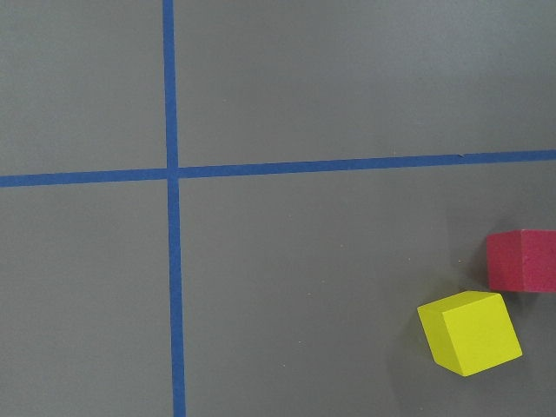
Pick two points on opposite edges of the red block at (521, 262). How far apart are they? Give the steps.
Physical span ≈ 4.8 cm
Edges: (521, 230), (521, 291)
Span in pixels = 291 − 230 = 61 px
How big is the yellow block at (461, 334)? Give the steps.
Physical span ≈ 6.6 cm
Edges: (430, 345), (509, 318)
Span in pixels = √((509 − 430)² + (345 − 318)²) = 83 px
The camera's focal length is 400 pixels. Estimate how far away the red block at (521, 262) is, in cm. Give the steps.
Distance from the camera = focal length × physical span ÷ span in pixels = 400 × 4.8 ÷ 61 = 31.5 cm
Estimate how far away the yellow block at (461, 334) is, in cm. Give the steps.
Distance from the camera = focal length × physical span ÷ span in pixels = 400 × 6.6 ÷ 83 = 31.8 cm
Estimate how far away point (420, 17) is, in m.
0.396
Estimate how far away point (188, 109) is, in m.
0.370
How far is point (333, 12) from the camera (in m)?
0.391
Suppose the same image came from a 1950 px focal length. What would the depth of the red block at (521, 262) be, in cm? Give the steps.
Distance from the camera = focal length × physical span ÷ span in pixels = 1950 × 4.8 ÷ 61 = 153.4 cm
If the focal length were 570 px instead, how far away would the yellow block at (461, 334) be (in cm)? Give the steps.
Distance from the camera = focal length × physical span ÷ span in pixels = 570 × 6.6 ÷ 83 = 45.3 cm
